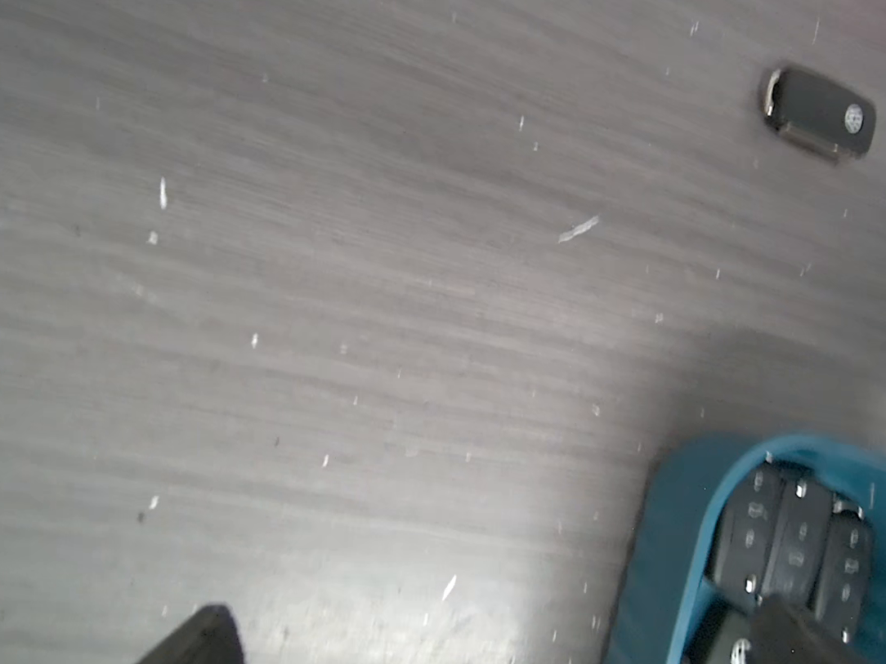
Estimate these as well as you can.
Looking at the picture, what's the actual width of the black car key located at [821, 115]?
Edge to edge, the black car key located at [821, 115] spans 3.9 centimeters.
